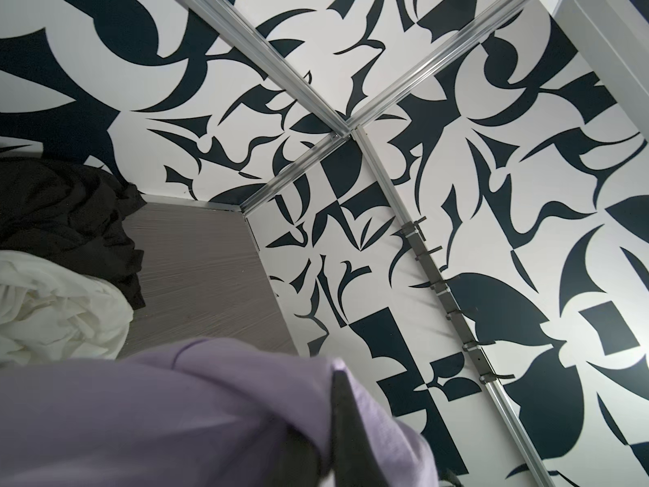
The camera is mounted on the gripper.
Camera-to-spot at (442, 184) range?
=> 72cm
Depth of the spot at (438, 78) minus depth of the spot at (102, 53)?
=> 36cm
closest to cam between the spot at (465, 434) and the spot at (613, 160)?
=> the spot at (613, 160)
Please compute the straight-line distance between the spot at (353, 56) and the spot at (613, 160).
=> 59cm
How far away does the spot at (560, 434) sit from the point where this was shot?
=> 64cm
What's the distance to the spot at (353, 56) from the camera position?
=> 58cm
